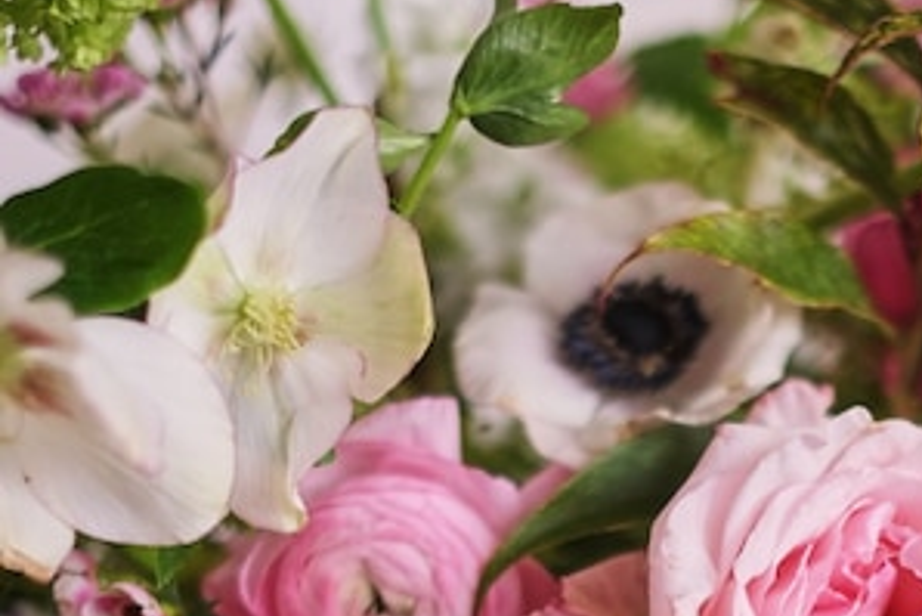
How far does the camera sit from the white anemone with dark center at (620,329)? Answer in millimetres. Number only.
750

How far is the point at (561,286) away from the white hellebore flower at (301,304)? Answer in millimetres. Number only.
103

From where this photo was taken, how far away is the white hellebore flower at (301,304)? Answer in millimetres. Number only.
667

